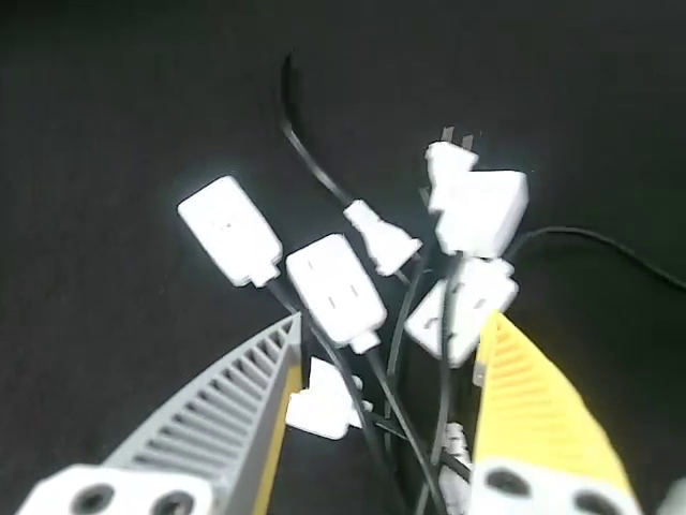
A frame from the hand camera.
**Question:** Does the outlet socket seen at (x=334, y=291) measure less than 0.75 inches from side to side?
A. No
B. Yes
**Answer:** A

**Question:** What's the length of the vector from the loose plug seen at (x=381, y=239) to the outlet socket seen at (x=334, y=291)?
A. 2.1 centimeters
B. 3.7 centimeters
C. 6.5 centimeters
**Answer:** B

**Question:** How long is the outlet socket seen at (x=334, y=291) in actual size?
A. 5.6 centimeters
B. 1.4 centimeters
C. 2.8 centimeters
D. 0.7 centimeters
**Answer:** A

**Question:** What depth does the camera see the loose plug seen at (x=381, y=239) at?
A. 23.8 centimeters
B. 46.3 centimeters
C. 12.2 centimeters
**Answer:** A

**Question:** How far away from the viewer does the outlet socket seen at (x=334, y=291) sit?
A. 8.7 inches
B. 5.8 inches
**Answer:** A

